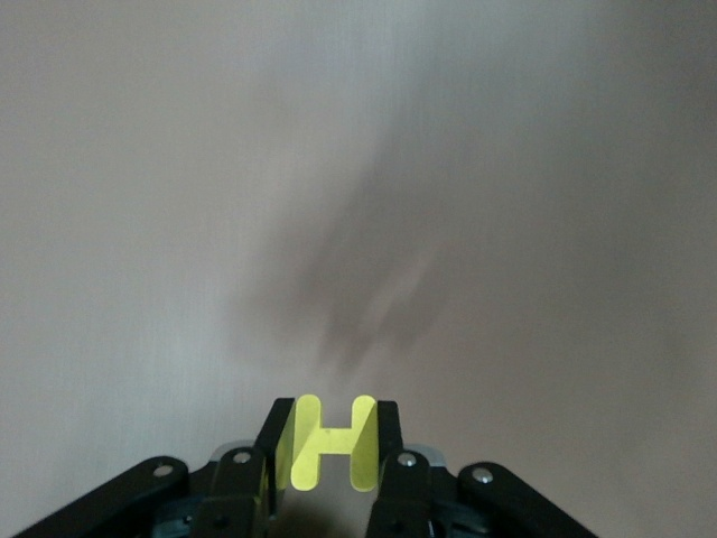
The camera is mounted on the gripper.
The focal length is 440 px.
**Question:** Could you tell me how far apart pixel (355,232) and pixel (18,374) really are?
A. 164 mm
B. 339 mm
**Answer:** A. 164 mm

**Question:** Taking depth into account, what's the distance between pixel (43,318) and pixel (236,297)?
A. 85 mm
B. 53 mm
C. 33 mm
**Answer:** A. 85 mm

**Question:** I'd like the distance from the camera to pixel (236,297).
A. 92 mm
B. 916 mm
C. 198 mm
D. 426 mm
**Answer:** C. 198 mm

